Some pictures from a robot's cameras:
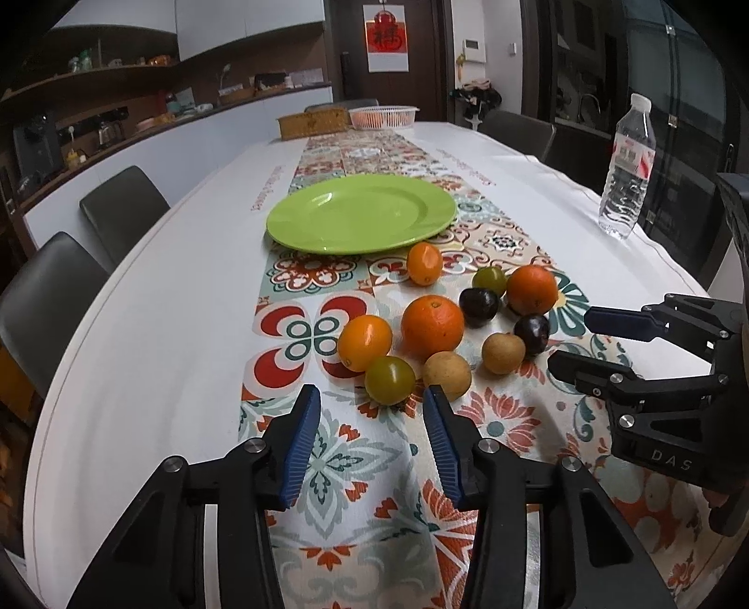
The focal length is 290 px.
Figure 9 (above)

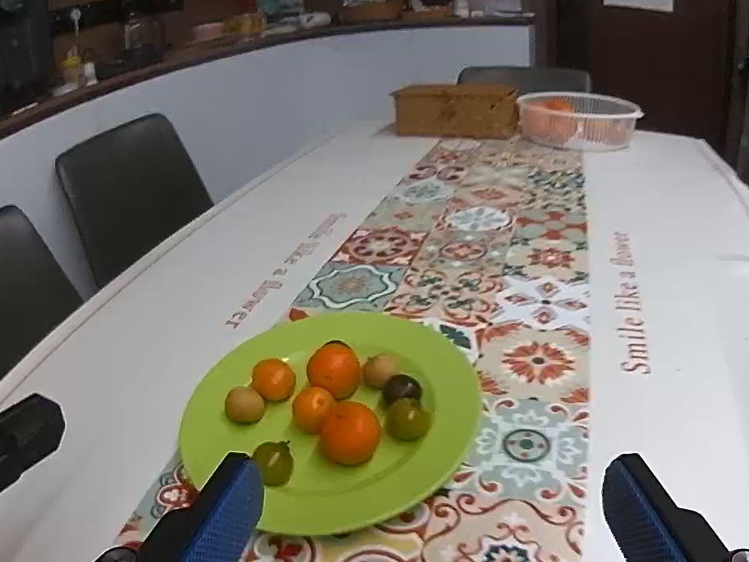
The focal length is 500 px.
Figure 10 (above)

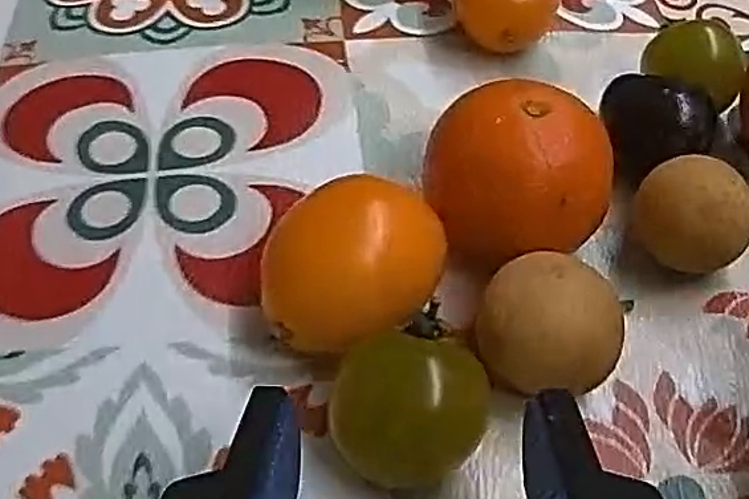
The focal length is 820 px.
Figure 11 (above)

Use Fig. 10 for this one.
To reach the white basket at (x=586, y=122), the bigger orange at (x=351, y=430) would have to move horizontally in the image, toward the right.
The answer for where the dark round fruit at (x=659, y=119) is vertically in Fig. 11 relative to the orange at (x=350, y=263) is up.
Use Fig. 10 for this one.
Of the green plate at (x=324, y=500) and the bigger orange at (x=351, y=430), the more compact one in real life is the bigger orange.
